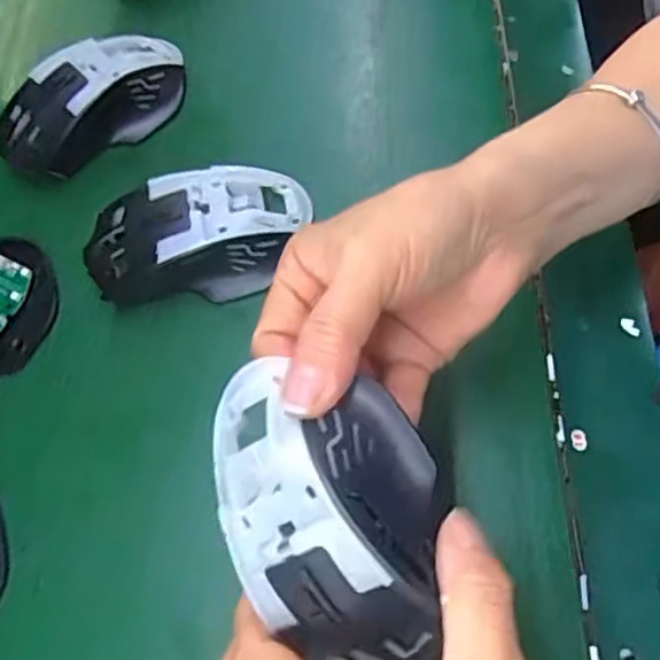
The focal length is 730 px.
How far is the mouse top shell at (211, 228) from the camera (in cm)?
37.9
